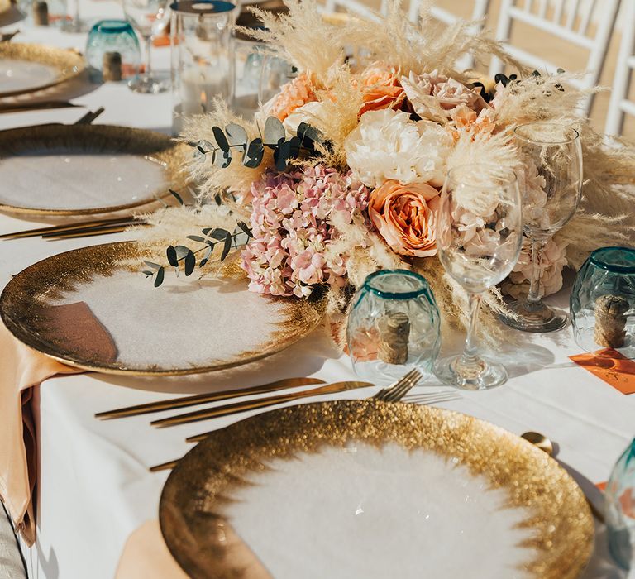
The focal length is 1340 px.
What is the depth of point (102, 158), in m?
1.44
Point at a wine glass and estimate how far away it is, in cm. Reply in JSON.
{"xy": [478, 256], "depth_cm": 99.9}
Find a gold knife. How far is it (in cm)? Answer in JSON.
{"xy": [206, 398], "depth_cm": 100.9}
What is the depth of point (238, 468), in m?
0.92
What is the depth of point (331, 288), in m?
1.11
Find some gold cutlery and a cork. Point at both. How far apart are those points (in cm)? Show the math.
Gold cutlery: at (380, 396), depth ≈ 101.0 cm
Cork: at (610, 321), depth ≈ 109.0 cm
Gap across the image ≈ 19.8 cm
Depth gap = 109.0 − 101.0 = 8.0 cm
Distance = √(gap across the image² + depth gap²) = √(19.8² + 8.0²) = 21.4 cm
